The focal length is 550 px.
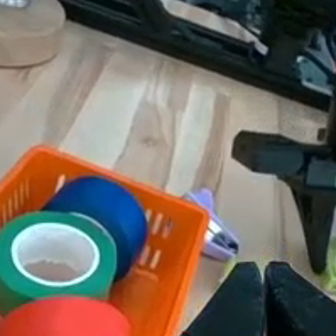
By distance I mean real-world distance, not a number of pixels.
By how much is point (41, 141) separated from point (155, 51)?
0.752 feet

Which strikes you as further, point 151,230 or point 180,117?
point 180,117

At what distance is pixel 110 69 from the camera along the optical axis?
1.824 feet

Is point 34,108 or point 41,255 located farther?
point 34,108

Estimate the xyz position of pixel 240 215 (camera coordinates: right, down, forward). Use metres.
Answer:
(0.058, 0.037, 0.430)

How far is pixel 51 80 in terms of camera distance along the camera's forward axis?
0.51 metres

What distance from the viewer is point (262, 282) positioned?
0.09 meters

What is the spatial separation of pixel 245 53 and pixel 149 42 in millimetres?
115

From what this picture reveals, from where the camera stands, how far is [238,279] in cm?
9.5

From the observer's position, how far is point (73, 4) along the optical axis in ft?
2.01

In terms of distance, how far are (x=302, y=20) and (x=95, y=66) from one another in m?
0.23

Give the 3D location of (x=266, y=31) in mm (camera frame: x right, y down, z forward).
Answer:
(111, -153, 620)

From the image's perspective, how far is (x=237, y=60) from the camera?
0.62 m

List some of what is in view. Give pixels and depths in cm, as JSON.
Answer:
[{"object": "green roll", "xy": [53, 257], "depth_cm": 28.0}, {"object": "blue roll", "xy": [103, 215], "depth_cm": 30.3}]

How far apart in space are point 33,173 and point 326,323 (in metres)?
0.27

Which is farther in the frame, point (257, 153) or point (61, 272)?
point (257, 153)

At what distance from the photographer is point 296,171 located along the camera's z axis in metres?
0.35

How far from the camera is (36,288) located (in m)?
0.25
